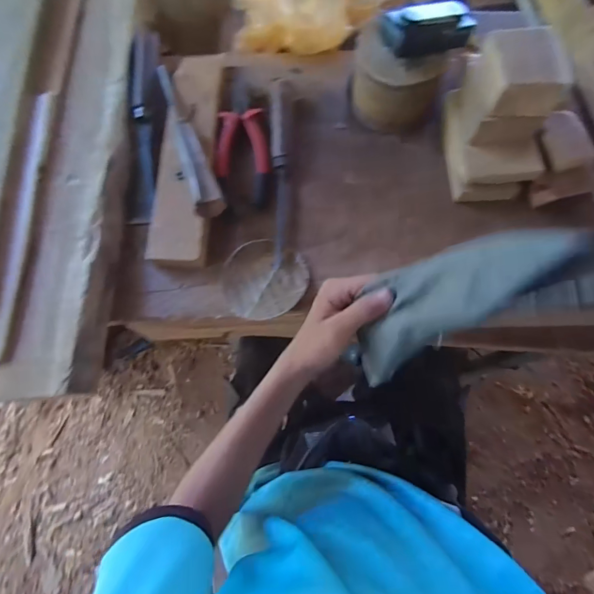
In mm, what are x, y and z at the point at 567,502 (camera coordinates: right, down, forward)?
(699, 531, 987)

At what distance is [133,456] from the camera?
1116mm

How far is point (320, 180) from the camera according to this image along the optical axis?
1.481ft

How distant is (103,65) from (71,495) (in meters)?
1.16

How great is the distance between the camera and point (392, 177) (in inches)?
17.38

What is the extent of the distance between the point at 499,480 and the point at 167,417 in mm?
933

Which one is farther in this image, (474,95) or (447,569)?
(474,95)

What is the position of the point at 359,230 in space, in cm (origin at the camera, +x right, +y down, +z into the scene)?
(7.2, -7.6, 42.9)

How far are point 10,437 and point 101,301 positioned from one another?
121.5 centimetres

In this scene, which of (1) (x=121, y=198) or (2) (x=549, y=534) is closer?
(1) (x=121, y=198)

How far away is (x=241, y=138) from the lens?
17.94 inches

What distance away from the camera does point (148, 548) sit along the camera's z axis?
266 millimetres

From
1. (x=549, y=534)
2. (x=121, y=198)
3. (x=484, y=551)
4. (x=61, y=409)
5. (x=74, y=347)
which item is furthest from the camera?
(x=61, y=409)

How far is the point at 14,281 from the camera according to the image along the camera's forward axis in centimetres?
38.8

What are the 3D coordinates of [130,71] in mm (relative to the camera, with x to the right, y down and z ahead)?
(-210, -285, 475)

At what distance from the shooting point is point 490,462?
1.04 metres

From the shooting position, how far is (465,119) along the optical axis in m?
0.40

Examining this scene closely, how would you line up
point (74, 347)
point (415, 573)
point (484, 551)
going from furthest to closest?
point (74, 347), point (484, 551), point (415, 573)

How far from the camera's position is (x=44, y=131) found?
0.44 m

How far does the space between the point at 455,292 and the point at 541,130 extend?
0.958 feet

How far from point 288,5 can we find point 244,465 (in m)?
0.50

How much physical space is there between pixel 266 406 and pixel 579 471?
109.1 centimetres

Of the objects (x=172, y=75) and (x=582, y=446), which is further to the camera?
(x=582, y=446)
